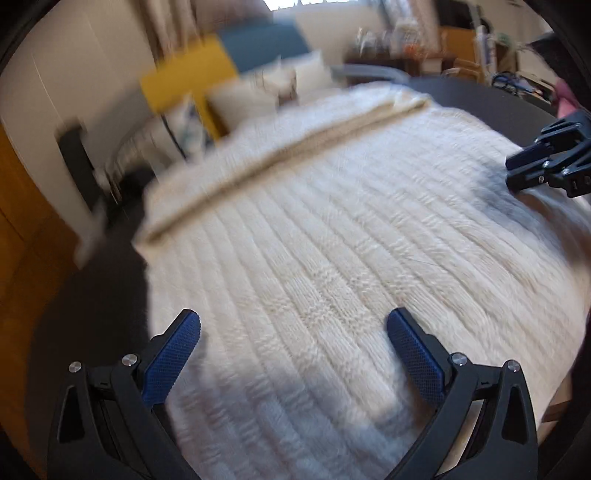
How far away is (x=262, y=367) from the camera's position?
11.5cm

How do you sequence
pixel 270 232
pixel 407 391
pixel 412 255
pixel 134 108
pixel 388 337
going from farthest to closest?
pixel 134 108, pixel 270 232, pixel 412 255, pixel 388 337, pixel 407 391

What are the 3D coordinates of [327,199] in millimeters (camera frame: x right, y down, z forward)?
(32, -41, 192)

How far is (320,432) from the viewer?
0.083m

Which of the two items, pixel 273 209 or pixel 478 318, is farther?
pixel 273 209

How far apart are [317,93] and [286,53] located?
0.284m

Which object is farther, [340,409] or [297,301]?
[297,301]

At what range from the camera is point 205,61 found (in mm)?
663

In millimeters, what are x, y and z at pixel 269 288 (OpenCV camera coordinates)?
(-15, 28, 150)

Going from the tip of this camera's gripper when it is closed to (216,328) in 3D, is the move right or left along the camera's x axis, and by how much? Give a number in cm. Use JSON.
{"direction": "left", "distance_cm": 5.0}

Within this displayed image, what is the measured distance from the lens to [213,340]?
0.444 feet

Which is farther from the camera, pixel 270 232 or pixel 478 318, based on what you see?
pixel 270 232

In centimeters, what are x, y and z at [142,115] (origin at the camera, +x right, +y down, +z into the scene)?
(-61.5, -54.6, 66.9)

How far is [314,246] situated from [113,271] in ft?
1.106

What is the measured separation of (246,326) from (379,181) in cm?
16.3

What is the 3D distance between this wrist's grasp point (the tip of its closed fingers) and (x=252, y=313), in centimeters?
2.7

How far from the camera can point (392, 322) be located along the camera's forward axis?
0.102m

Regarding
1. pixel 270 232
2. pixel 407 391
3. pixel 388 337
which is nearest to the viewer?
pixel 407 391

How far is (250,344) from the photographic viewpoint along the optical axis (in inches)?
5.00

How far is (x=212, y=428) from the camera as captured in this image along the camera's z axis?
9.5 cm

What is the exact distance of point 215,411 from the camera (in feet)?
0.337

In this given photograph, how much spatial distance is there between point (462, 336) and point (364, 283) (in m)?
0.070

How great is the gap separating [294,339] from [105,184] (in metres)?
0.978

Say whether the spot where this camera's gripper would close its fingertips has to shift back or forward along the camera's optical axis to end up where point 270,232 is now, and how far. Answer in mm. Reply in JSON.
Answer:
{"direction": "forward", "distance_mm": 55}

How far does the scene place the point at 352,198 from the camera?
0.184m

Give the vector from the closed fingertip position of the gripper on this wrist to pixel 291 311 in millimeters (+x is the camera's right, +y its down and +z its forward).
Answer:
(0, 4, 4)

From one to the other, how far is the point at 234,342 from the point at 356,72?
1.018m
